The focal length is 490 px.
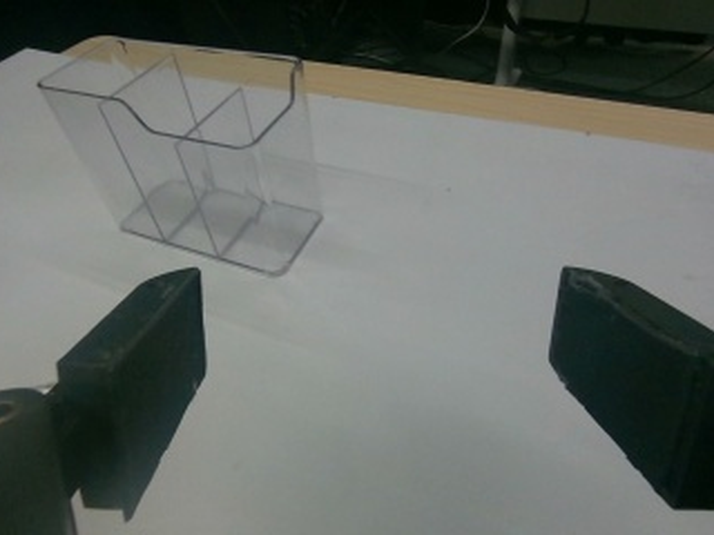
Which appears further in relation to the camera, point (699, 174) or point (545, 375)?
point (699, 174)

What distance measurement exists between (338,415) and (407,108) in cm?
26.5

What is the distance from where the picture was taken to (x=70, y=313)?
0.263m

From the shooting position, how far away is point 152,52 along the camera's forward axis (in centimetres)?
27.0

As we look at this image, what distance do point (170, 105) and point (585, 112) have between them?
327 mm

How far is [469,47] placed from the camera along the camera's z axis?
74.40 inches

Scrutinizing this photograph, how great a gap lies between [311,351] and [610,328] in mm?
173

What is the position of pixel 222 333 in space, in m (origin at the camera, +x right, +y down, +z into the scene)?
(-0.070, 0.034, 0.248)

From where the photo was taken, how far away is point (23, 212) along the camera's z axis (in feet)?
1.076

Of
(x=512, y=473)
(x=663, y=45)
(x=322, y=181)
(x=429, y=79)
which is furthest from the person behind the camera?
(x=663, y=45)

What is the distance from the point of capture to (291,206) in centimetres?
26.7

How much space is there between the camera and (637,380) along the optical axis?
77 millimetres

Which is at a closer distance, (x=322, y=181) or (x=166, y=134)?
(x=166, y=134)

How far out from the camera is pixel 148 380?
7.2 cm

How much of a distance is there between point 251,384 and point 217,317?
0.047 m

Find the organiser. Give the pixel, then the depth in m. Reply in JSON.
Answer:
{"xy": [197, 161], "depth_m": 0.226}

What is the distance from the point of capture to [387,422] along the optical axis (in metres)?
0.212

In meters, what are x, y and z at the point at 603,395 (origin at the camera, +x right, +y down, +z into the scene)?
(0.042, 0.022, 0.085)
